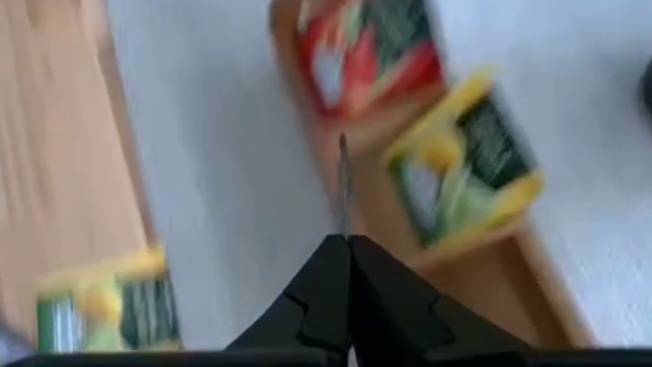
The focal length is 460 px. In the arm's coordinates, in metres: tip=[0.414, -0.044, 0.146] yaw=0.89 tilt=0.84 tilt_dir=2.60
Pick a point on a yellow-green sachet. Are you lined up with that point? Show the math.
Yellow-green sachet: at (464, 169)
Going straight down, the gripper lands at: (374, 336)
Offset right in the picture ~ 0.048 m
Offset up in the picture ~ 0.068 m
Picture right, in the arm's axes = (cos(yaw), sin(yaw)) = (cos(0.89), sin(0.89)) = (0.629, 0.777)
Picture up, in the arm's axes = (-sin(yaw), cos(yaw)) = (-0.777, 0.629)
Move = offset right * picture right + offset up * picture up = 0.048 * (0.629, 0.777) + 0.068 * (-0.777, 0.629) = (-0.023, 0.080) m
Goal = tip + move = (0.414, -0.044) + (-0.023, 0.080) = (0.391, 0.036) m
Distance to move = sqrt((-0.023)**2 + 0.080**2) = 0.083 m
Lined up (within 0.02 m)? 0.083 >= 0.02, so no
